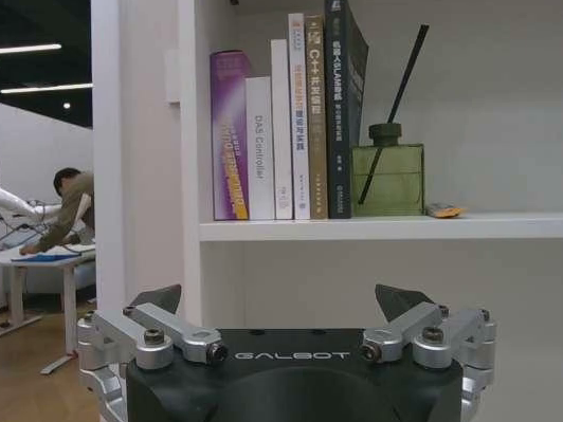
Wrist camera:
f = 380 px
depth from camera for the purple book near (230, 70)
48.8 cm
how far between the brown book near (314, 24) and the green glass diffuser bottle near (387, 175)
21.6 cm
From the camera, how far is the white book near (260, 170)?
48.2 cm
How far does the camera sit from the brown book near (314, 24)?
46.6 cm
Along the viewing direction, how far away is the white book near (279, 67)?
47.2 cm
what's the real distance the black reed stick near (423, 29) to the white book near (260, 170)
30.6 cm
